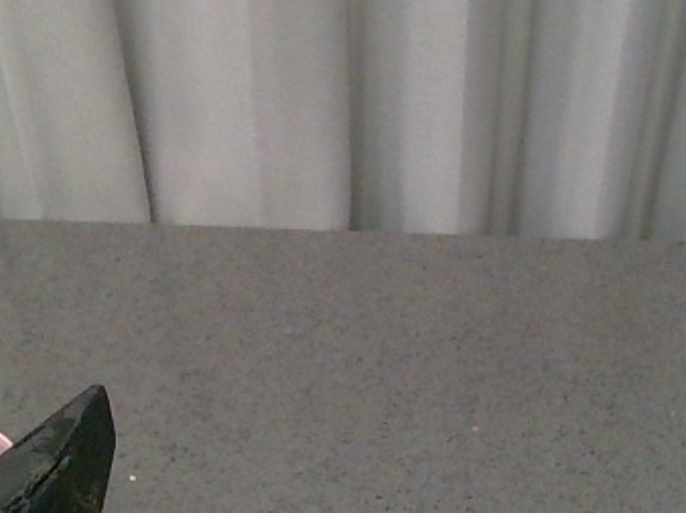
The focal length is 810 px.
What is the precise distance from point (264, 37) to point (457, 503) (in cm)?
35.8

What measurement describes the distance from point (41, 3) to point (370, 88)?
25.8 centimetres

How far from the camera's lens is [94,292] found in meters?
0.62

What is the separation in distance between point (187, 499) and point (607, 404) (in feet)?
0.86

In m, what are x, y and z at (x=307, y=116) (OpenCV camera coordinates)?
(-0.028, -0.112, 0.646)

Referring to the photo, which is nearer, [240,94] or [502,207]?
[240,94]

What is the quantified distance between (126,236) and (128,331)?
0.446 ft

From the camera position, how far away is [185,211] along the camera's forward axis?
2.358 feet

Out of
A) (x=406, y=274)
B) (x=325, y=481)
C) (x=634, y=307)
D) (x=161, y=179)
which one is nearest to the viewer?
(x=325, y=481)

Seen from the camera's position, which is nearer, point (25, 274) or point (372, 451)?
point (372, 451)

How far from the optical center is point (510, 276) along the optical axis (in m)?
0.64

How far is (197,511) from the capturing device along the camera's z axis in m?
0.45

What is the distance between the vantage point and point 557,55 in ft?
2.10

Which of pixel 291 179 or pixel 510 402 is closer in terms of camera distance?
pixel 510 402

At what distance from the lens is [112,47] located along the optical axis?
2.048ft

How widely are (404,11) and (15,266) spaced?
37.2 centimetres

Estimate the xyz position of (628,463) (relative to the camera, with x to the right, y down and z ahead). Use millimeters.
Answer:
(166, 120, 470)

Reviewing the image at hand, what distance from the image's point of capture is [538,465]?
0.47 meters

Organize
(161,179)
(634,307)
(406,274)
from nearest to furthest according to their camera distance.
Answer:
(634,307), (406,274), (161,179)

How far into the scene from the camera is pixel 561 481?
0.46 meters

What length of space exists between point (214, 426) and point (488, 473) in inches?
6.59

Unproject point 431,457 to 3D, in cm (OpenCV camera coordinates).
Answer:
(5.2, 11.7, 47.7)

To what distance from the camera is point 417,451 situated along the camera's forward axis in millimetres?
482
